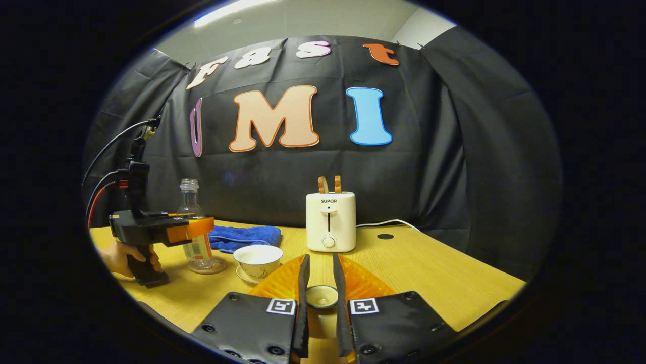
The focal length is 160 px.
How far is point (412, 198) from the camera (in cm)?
59.4
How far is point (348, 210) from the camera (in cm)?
38.4
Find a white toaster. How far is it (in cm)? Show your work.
Pixel: (330, 208)
Endpoints: (306, 221), (355, 221)
Span in pixels = 355 − 306 = 49 px
Physical span ≈ 12.8 cm
Distance = focal length × physical span ÷ span in pixels = 160 × 12.8 ÷ 49 = 41.8 cm
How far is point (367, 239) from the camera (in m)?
0.487
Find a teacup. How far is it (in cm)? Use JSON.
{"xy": [256, 258], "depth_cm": 25.2}
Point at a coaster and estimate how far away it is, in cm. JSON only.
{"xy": [220, 263], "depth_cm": 27.4}
